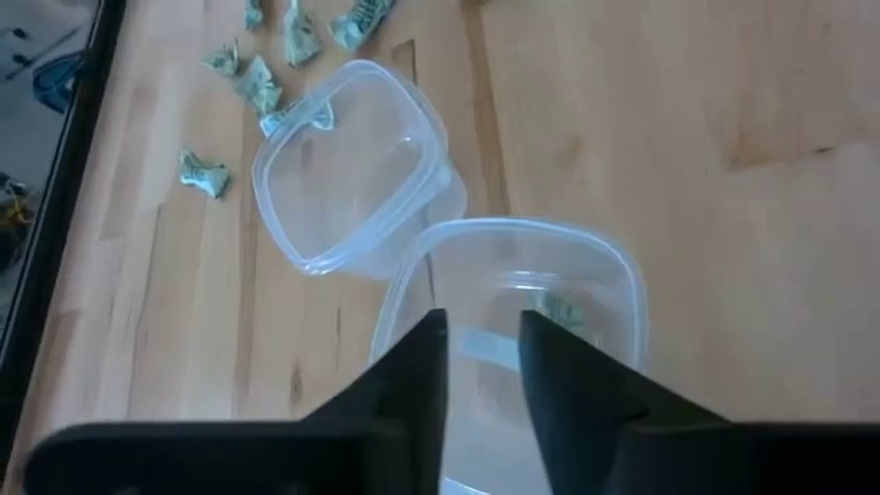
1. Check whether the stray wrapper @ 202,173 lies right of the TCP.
no
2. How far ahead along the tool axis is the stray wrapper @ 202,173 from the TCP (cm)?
approximately 21.3 centimetres
